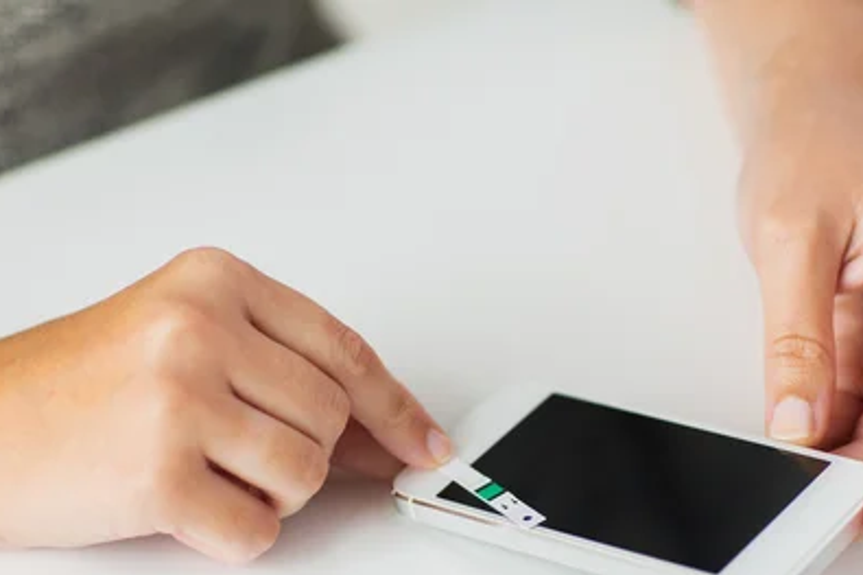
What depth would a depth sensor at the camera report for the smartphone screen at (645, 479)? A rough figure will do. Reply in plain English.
The distance between the camera and the smartphone screen at (645, 479) comes out to 626 mm.

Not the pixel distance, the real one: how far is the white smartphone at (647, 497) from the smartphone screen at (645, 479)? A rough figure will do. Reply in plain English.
The distance of the white smartphone at (647, 497) from the smartphone screen at (645, 479) is about 7 mm.

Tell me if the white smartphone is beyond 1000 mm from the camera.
No

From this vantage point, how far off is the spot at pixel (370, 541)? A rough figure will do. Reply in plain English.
The distance from the camera to the spot at pixel (370, 541) is 643 mm.

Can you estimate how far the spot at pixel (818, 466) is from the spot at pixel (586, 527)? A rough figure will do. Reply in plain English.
The Euclidean distance from the spot at pixel (586, 527) to the spot at pixel (818, 466) measures 61 mm.

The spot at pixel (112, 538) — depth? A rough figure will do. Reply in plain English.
In camera coordinates, the spot at pixel (112, 538) has a depth of 639 mm.

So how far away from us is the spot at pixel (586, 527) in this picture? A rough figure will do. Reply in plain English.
The distance between the lens and the spot at pixel (586, 527) is 615 mm.

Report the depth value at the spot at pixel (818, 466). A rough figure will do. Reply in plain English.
Along the camera's viewing axis, the spot at pixel (818, 466) is 626 mm out.

